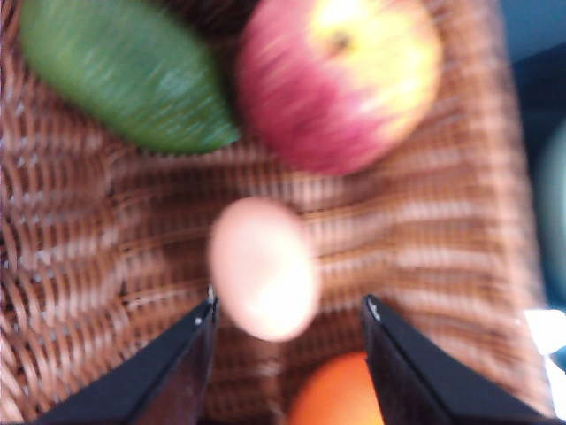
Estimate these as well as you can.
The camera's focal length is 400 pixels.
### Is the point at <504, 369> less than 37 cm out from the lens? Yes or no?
yes

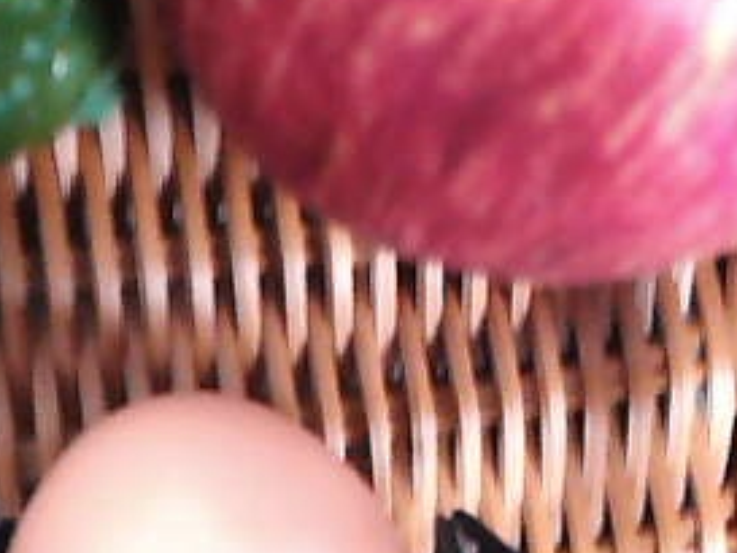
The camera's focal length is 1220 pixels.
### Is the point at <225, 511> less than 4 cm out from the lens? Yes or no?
no

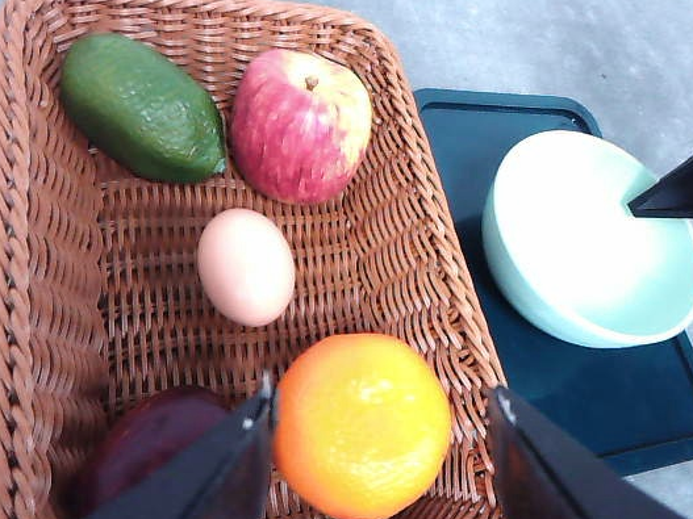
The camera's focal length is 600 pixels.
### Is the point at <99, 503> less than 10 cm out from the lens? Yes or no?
no

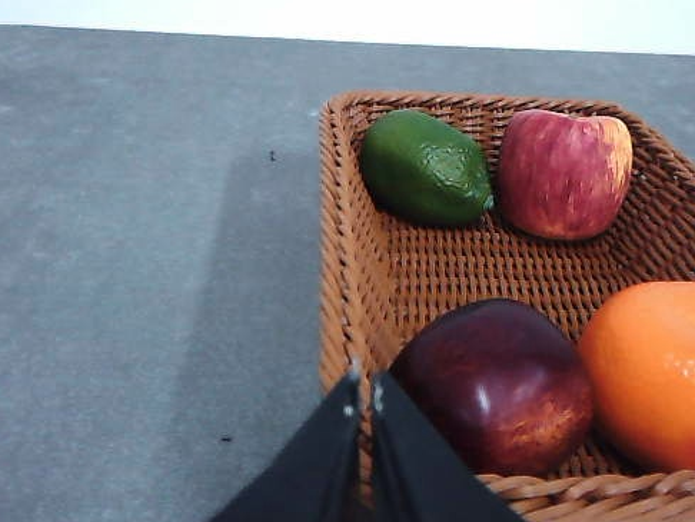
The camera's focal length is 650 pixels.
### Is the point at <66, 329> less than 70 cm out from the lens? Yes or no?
yes

